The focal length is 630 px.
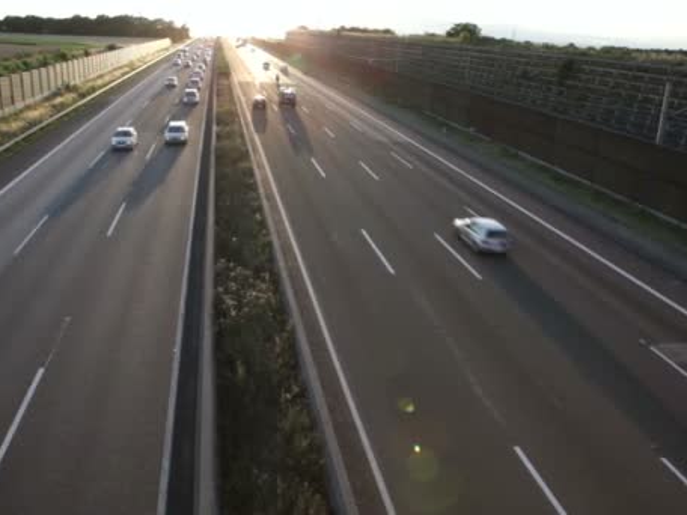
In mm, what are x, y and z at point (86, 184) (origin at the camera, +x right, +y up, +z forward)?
(-11808, 3360, 29069)

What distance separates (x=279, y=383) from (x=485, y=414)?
4.36 m

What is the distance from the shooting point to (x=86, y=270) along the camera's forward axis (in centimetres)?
1909

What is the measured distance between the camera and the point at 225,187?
28.3 metres

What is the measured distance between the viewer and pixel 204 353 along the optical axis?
14.1 m

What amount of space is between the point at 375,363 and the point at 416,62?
67.2m

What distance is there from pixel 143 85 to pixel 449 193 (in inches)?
2238

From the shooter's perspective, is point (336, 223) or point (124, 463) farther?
point (336, 223)

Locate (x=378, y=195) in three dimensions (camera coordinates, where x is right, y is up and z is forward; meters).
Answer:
(1.71, 3.01, 30.31)

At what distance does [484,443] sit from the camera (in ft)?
39.8

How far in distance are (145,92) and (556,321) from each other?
6068 centimetres

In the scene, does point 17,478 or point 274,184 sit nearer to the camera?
point 17,478

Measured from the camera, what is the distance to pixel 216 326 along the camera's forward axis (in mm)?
15672

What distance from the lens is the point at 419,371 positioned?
14.6 meters

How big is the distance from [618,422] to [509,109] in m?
33.0

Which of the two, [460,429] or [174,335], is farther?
[174,335]

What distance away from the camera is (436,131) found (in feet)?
163

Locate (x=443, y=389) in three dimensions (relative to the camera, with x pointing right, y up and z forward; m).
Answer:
(2.21, -2.91, 13.89)

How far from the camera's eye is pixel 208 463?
10452 mm

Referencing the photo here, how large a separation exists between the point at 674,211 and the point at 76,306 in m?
23.8

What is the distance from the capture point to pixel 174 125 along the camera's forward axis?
39856 mm

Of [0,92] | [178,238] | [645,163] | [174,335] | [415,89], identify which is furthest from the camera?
[415,89]

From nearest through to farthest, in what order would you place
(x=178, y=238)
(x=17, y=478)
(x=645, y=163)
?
1. (x=17, y=478)
2. (x=178, y=238)
3. (x=645, y=163)
